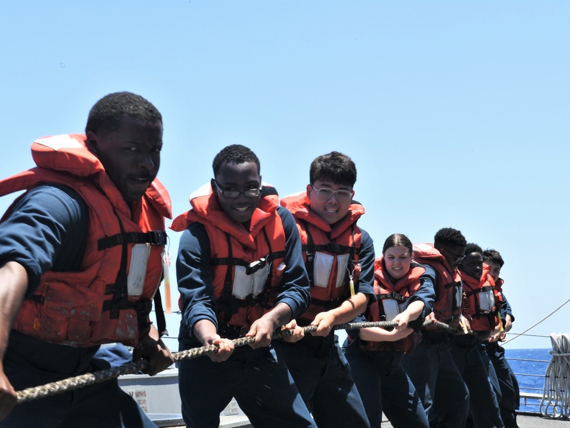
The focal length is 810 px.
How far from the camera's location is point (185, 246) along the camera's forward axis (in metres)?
4.23

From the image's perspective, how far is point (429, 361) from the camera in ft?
24.1

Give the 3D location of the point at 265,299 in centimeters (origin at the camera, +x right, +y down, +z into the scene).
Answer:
(-11, 47, 443)

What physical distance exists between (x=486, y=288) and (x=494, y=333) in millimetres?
593

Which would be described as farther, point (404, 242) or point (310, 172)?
point (404, 242)

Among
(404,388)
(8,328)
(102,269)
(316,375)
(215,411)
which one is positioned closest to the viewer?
(8,328)

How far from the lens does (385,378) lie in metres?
6.28

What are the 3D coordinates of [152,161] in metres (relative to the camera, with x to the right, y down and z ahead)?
(-0.55, -0.22, 3.36)

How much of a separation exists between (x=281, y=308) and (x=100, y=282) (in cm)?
128

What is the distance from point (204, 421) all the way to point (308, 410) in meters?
0.55

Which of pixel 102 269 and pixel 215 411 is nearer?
pixel 102 269

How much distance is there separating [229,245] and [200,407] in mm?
849

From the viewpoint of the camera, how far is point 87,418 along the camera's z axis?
10.9 feet

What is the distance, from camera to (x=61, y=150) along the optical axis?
3.13 m

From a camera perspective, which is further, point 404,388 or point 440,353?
point 440,353

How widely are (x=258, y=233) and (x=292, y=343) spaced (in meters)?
0.99

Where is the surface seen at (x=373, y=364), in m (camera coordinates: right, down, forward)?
(0.67, 1.14, 6.12)

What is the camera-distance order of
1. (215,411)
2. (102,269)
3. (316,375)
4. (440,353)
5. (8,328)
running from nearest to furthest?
(8,328)
(102,269)
(215,411)
(316,375)
(440,353)

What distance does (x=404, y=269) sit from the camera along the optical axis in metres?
6.98

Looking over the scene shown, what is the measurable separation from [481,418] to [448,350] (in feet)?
4.13

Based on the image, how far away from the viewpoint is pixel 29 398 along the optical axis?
2747 millimetres

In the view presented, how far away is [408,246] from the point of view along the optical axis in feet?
23.0

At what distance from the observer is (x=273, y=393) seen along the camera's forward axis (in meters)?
4.18
